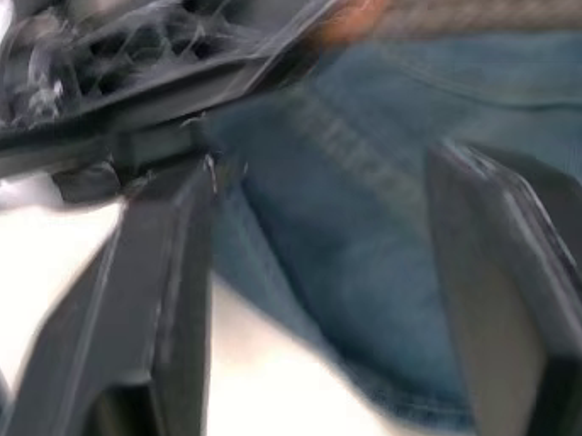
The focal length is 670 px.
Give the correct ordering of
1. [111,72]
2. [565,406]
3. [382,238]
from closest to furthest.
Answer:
[565,406], [111,72], [382,238]

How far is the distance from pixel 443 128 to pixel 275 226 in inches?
3.02

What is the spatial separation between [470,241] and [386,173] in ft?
0.539

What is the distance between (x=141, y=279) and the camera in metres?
0.067

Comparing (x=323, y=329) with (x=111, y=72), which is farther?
(x=323, y=329)

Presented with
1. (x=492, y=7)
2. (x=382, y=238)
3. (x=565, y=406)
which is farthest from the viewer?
(x=382, y=238)

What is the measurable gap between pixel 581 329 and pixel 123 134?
0.125 metres

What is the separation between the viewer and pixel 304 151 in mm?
273

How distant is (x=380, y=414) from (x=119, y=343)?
0.555ft

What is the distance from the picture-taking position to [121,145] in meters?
0.164

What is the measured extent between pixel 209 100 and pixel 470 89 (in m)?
0.129

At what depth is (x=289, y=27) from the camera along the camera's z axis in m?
0.121

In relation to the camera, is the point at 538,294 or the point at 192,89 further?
the point at 192,89

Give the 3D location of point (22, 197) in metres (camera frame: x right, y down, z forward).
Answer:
(-0.083, -0.006, 0.201)

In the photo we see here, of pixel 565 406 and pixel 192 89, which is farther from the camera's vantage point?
pixel 192 89

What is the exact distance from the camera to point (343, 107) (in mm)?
269

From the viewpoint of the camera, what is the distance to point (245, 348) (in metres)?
0.272

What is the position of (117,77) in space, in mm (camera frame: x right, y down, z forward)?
(-40, -33, 148)

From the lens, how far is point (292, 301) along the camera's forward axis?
25.1 centimetres

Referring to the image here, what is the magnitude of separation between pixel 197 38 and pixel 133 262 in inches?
2.90

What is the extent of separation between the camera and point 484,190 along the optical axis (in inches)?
3.01

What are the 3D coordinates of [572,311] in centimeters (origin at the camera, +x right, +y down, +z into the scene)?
(2.6, 0.8, 6.3)

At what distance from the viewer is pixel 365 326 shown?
221 mm
